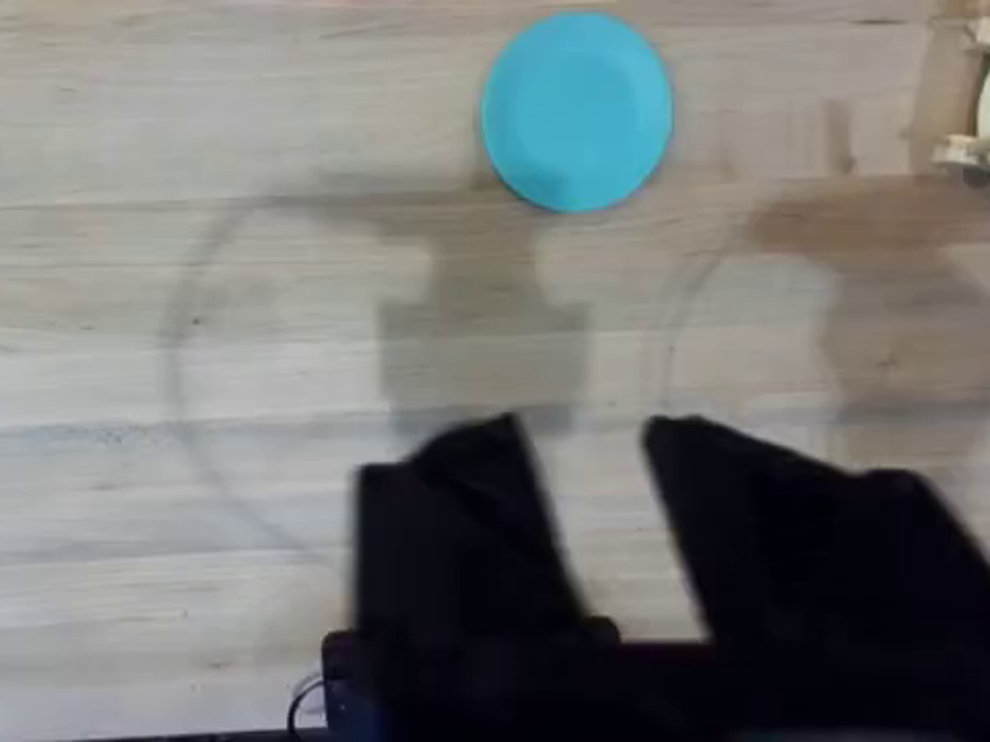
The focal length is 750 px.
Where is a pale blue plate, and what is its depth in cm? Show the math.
Position in the image: (576, 95)
Edge pixels: (481, 112), (671, 112)
Size in pixels = 671 - 481 = 190 px
Real size ≈ 11.5 cm
Distance = focal length · real size / size in pixels = 750 · 11.5 / 190 = 45.4 cm
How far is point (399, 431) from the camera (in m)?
0.491
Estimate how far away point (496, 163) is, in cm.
45.8
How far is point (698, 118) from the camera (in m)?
0.462
